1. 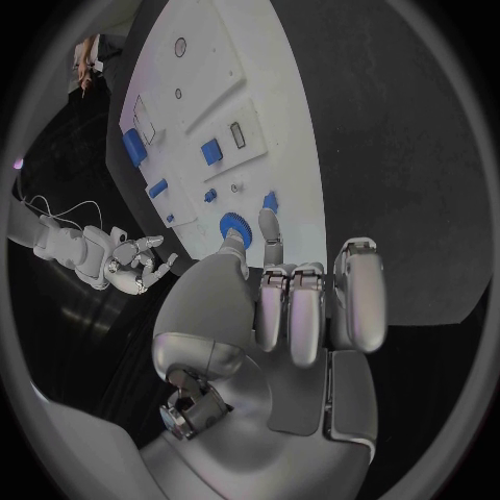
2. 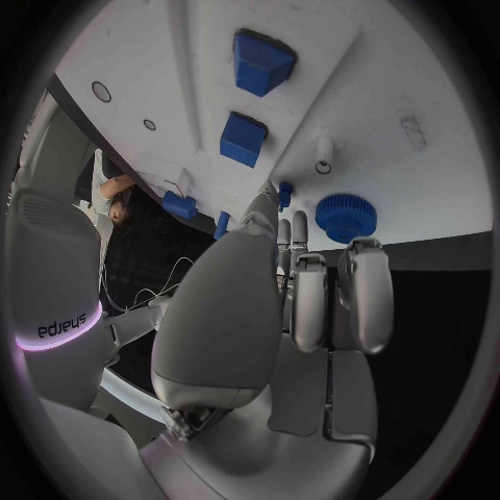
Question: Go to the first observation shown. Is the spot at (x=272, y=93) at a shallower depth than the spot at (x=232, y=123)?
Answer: yes

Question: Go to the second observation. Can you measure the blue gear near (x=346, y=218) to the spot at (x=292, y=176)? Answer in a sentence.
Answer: Between the blue gear near (x=346, y=218) and the spot at (x=292, y=176), the distance is 5.5 centimeters.

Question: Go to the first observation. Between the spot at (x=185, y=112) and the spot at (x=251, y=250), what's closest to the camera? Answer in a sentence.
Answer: Comparing the spot at (x=185, y=112) and the spot at (x=251, y=250), the smaller distance from the camera belongs to the spot at (x=185, y=112).

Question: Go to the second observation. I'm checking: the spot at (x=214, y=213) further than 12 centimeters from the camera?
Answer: yes

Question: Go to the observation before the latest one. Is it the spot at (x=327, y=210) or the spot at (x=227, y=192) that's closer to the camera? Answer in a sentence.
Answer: Between the spot at (x=327, y=210) and the spot at (x=227, y=192), the one closer to the camera is the spot at (x=327, y=210).

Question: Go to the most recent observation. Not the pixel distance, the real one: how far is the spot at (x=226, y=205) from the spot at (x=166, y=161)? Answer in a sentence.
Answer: Measured point to point, the spot at (x=226, y=205) and the spot at (x=166, y=161) are 9.2 centimeters apart.

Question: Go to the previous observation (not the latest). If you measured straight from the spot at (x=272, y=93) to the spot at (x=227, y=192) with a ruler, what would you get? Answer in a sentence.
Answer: distance from the spot at (x=272, y=93) to the spot at (x=227, y=192) is roughly 12.5 centimeters

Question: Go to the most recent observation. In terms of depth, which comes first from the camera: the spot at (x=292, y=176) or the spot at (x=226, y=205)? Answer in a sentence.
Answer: When the spot at (x=292, y=176) and the spot at (x=226, y=205) are compared by distance to the camera, the closer is the spot at (x=292, y=176).

